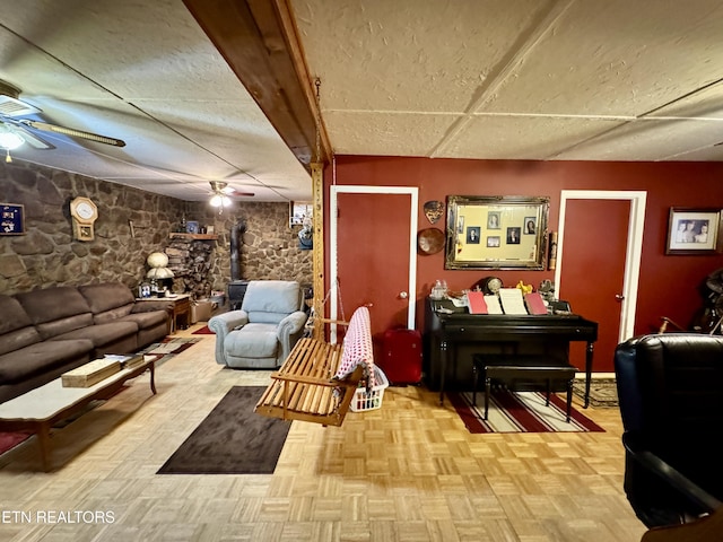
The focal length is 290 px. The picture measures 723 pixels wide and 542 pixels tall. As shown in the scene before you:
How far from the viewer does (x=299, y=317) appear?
11.6ft

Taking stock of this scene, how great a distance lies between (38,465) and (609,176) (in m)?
5.28

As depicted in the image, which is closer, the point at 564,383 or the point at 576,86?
the point at 576,86

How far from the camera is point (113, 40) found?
127 centimetres

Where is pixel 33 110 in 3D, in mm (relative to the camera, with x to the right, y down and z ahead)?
(-2064, -1012, 1837)

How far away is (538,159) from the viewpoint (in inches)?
118

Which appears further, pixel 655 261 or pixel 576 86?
pixel 655 261

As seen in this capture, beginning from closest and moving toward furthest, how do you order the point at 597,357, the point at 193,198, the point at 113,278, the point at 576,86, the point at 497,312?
the point at 576,86 < the point at 497,312 < the point at 597,357 < the point at 113,278 < the point at 193,198

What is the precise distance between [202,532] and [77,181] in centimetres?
450

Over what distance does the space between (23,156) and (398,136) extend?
3932mm

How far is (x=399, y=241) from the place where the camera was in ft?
10.1

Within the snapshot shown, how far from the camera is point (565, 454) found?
2074 mm

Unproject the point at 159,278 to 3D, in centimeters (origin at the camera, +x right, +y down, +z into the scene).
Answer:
(-344, 13, 499)

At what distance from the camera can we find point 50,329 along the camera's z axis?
3.20 metres

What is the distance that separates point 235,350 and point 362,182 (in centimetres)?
238

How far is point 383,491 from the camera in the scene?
68.4 inches

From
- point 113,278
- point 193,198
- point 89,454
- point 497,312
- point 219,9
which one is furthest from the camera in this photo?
point 193,198

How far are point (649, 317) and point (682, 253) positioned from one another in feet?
2.45

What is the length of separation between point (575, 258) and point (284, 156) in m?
3.23

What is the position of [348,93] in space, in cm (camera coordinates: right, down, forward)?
(-8, -105, 172)

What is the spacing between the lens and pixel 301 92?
1.47 metres

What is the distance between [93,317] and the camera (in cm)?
369

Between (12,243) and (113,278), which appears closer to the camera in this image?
(12,243)
